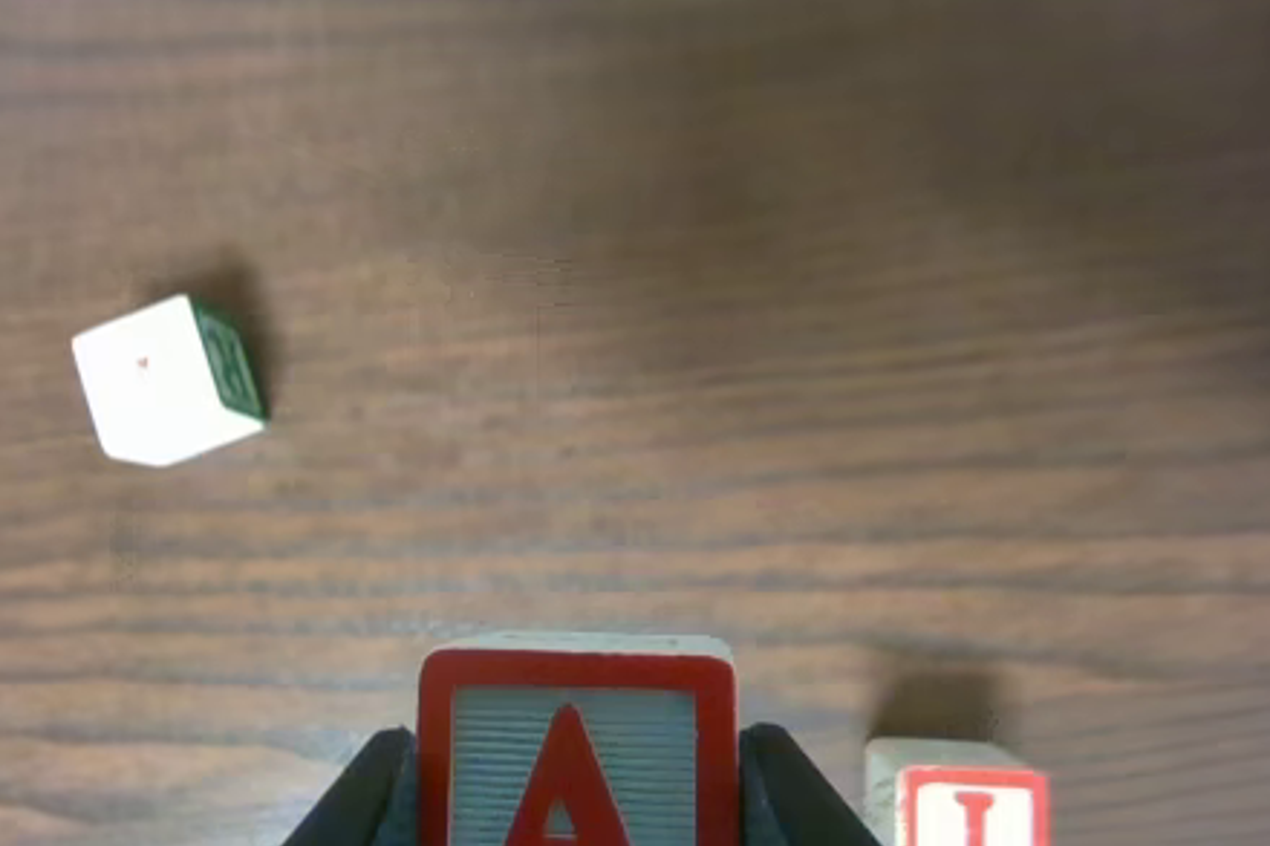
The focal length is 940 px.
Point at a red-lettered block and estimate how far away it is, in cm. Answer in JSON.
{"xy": [575, 723], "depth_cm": 8.2}
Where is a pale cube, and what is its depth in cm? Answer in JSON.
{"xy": [171, 388], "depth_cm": 22.2}
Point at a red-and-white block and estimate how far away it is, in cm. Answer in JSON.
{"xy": [953, 795], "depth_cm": 19.6}
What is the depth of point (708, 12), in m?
0.250
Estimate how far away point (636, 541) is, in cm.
23.7
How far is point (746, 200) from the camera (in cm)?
24.4
